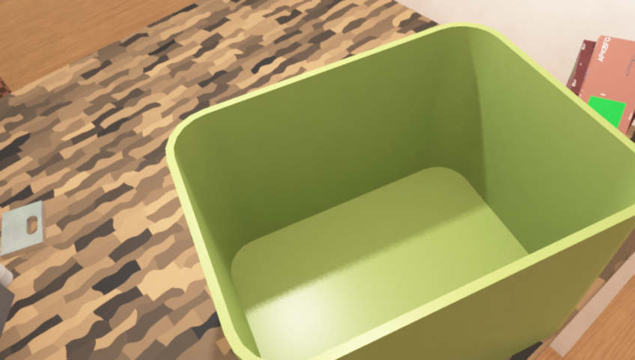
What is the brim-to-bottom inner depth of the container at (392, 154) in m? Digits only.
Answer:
0.219
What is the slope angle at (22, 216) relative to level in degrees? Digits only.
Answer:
0
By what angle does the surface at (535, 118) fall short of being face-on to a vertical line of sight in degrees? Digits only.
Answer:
90
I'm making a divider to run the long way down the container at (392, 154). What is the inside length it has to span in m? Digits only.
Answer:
0.325
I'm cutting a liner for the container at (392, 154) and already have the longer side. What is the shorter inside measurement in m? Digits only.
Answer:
0.244
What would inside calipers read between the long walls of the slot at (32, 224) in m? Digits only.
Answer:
0.014
